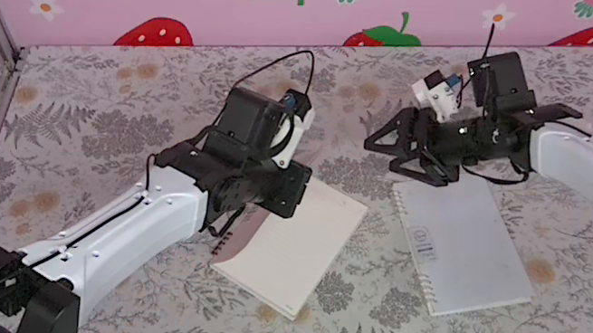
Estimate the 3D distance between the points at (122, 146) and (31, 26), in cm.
31.5
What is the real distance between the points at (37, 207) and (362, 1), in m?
0.651
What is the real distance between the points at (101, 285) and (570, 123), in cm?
49.7
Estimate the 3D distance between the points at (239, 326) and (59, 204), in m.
0.352
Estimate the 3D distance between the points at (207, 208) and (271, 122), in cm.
13.2
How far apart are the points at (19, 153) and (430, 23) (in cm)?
76.1
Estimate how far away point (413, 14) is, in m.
1.216
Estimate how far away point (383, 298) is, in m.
0.932
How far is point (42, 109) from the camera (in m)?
1.147
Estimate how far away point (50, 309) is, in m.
0.456
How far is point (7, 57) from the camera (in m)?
1.249
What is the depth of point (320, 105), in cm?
116.2
